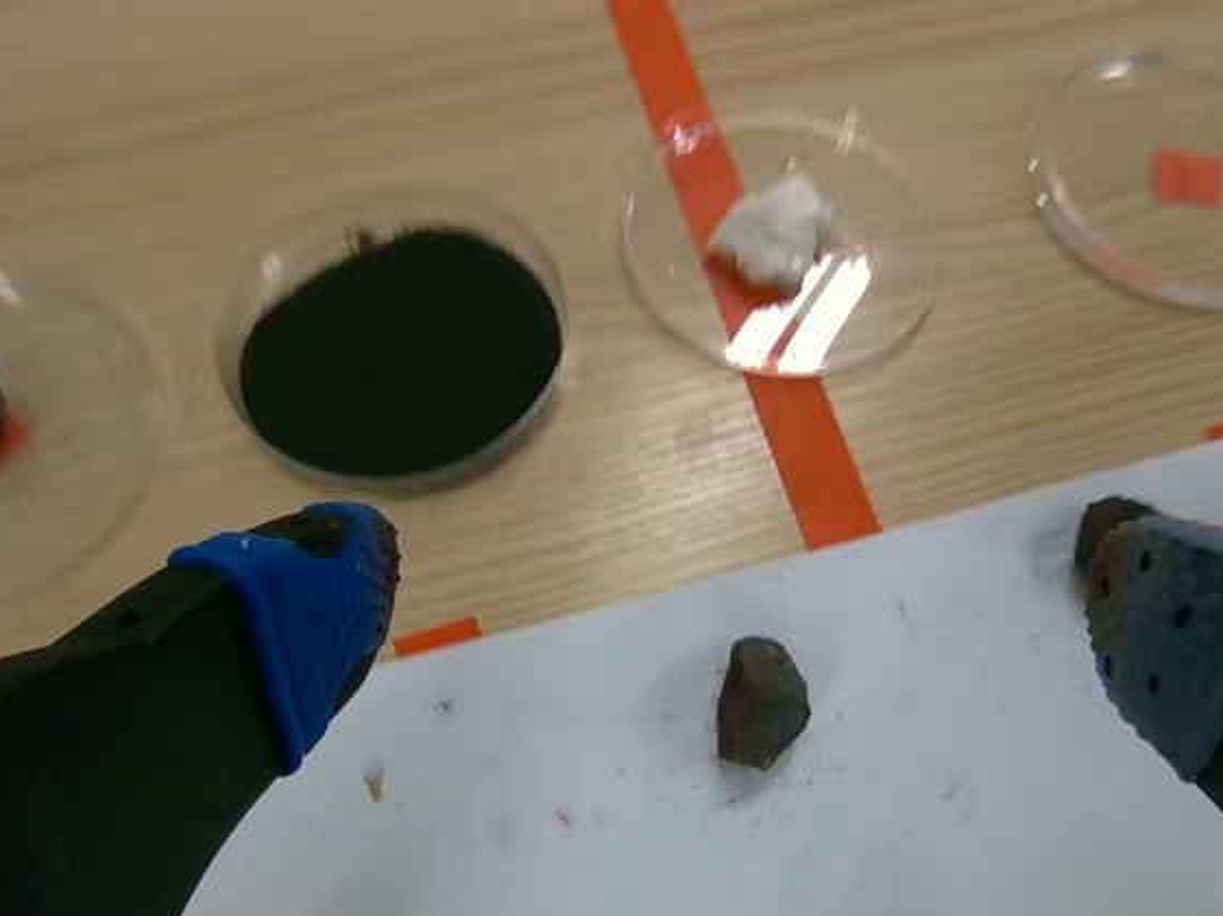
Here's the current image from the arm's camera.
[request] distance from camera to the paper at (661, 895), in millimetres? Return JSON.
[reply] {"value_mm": 185}
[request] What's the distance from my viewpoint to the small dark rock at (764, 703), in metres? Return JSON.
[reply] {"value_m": 0.179}
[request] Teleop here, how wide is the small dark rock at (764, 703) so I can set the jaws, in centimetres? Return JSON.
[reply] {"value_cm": 2.2}
